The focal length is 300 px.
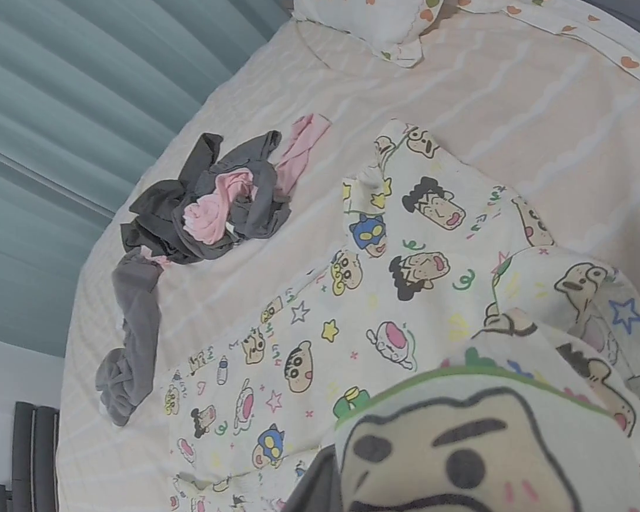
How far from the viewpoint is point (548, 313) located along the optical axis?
0.558 feet

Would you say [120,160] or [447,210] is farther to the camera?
[120,160]

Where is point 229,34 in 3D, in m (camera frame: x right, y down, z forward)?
(-0.396, -0.953, 1.143)

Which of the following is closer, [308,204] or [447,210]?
[447,210]

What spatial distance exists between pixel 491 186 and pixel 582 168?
8.9 cm

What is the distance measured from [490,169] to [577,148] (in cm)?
8.9

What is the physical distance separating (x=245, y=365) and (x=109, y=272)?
0.905m

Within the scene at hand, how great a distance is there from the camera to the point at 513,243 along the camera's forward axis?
0.213m

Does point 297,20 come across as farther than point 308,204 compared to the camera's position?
Yes

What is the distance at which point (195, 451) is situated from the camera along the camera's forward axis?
357 millimetres

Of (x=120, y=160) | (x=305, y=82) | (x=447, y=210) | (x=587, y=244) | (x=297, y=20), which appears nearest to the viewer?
(x=587, y=244)

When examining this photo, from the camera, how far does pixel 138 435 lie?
45.6cm

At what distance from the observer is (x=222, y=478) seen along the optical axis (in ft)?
1.024

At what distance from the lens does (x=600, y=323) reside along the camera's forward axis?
0.511ft

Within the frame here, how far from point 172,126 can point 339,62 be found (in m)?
1.096

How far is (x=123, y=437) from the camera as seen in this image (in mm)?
498

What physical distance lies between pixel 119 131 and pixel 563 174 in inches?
63.92

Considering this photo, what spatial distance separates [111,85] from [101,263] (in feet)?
2.499

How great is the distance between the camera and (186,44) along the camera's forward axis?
110.9cm

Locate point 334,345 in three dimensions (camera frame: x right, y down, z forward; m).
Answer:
(0.014, 0.091, 0.299)

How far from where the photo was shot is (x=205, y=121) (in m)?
0.918

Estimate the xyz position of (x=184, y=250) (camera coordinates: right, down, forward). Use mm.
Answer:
(-238, -12, 516)

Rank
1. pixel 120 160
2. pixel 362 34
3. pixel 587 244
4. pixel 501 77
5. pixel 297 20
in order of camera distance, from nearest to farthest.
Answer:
pixel 587 244 → pixel 501 77 → pixel 362 34 → pixel 297 20 → pixel 120 160
